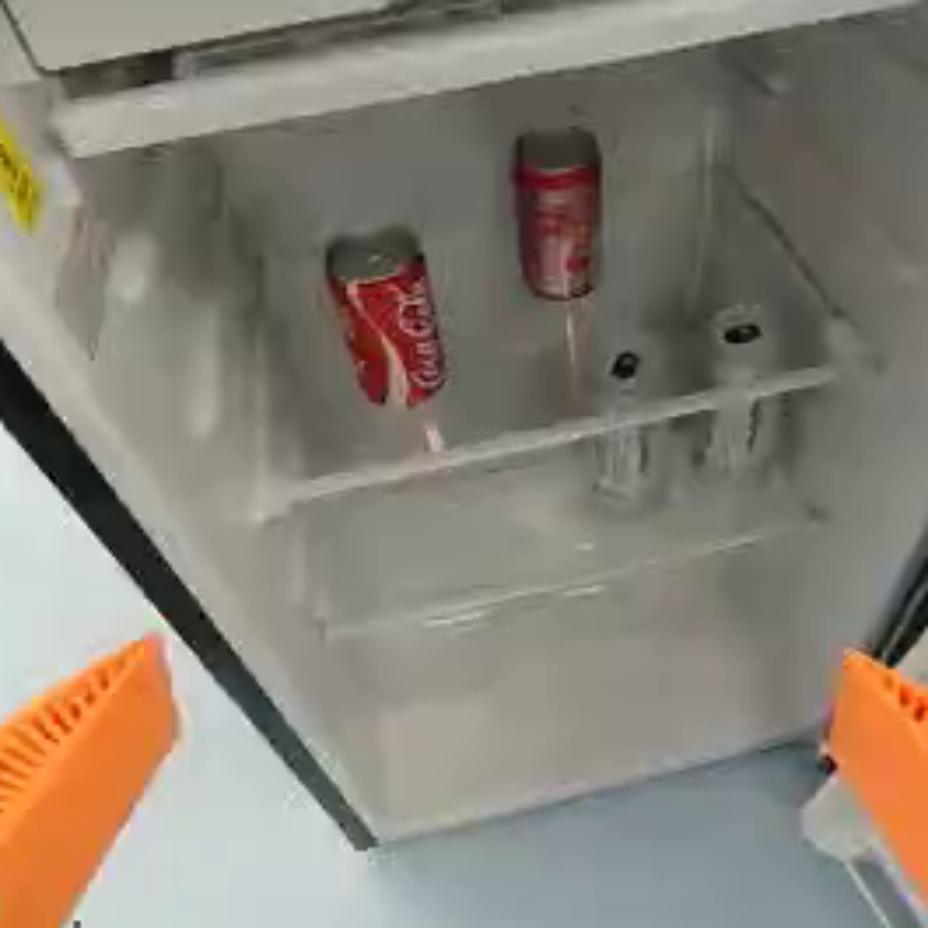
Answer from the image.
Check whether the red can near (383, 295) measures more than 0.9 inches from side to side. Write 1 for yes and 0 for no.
1
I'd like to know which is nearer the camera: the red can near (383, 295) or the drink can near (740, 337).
The red can.
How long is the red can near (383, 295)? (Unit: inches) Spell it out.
Four inches.
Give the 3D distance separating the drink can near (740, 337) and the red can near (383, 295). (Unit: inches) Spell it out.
Ten inches.
